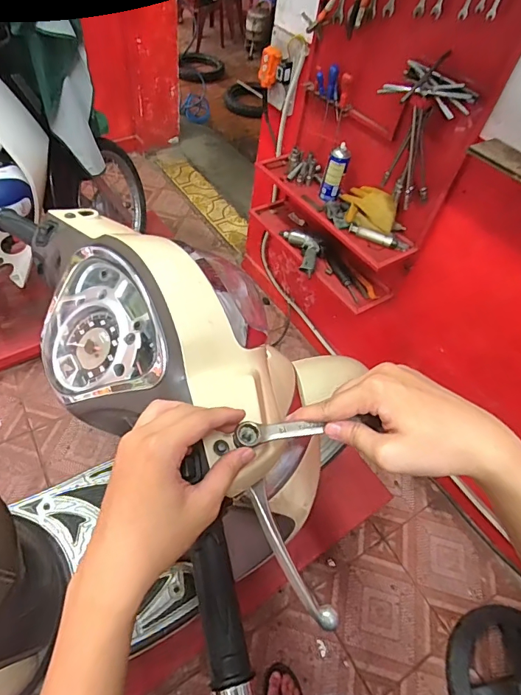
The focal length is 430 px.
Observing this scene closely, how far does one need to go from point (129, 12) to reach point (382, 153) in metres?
1.67

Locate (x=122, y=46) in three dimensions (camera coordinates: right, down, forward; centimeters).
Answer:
(-71.4, -156.1, 209.9)

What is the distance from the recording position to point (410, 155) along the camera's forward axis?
107.5 centimetres

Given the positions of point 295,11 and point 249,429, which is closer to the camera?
point 249,429

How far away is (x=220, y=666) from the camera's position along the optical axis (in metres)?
0.33

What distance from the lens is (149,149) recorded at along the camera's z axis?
2.56 m

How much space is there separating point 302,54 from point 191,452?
134.2 cm

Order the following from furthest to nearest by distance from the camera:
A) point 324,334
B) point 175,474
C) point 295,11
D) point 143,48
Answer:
1. point 143,48
2. point 324,334
3. point 295,11
4. point 175,474

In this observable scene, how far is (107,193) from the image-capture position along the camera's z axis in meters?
1.62

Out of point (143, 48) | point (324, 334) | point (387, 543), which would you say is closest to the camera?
point (387, 543)

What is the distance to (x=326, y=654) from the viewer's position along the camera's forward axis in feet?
4.21

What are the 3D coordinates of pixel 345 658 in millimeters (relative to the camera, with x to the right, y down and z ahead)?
(234, 858, 1282)

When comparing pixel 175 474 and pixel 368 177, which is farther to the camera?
pixel 368 177

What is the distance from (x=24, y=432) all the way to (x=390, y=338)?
1319 mm

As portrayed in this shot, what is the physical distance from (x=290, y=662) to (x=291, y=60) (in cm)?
175.4

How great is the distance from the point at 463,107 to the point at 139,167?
1905 mm

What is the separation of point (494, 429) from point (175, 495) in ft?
0.77

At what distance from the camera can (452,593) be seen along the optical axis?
141.6cm

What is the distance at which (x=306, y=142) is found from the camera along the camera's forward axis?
1.41 metres

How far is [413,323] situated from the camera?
1.40 meters

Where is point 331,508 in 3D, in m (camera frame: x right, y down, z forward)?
(0.223, 0.510, 1.437)

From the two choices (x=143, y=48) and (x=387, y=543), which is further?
(x=143, y=48)

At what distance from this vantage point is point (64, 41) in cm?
103.7
